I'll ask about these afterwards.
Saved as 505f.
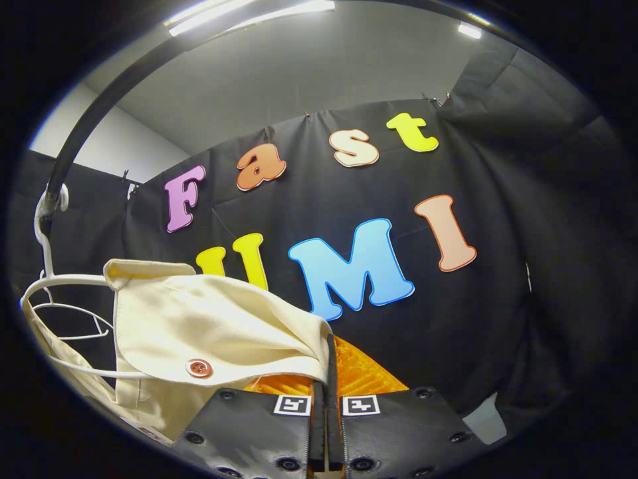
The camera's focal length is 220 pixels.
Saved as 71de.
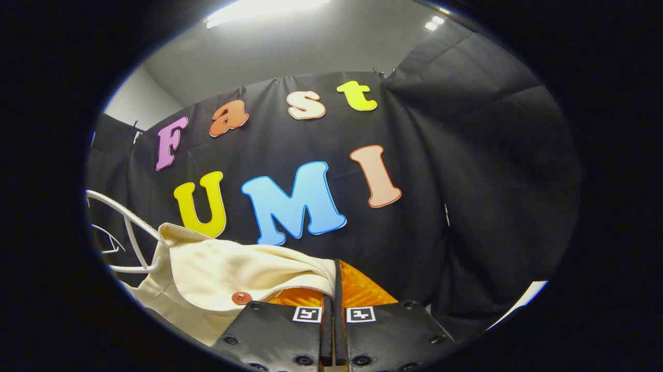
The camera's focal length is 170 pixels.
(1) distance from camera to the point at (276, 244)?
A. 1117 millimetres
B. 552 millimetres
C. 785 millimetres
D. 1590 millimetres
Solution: B
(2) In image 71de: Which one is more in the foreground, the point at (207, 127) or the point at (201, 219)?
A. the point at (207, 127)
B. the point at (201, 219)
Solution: B
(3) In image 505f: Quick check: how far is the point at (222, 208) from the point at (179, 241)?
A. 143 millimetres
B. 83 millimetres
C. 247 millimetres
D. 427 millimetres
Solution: C
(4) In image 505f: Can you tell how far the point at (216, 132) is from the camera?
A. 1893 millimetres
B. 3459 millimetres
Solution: A
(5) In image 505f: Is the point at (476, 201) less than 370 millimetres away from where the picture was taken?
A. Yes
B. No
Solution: B
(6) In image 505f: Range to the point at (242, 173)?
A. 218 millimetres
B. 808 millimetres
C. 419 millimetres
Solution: B
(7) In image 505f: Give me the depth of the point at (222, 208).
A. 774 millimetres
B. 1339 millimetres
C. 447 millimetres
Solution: A
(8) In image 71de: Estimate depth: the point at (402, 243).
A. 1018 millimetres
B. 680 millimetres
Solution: B
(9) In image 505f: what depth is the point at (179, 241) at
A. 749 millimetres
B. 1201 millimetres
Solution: A
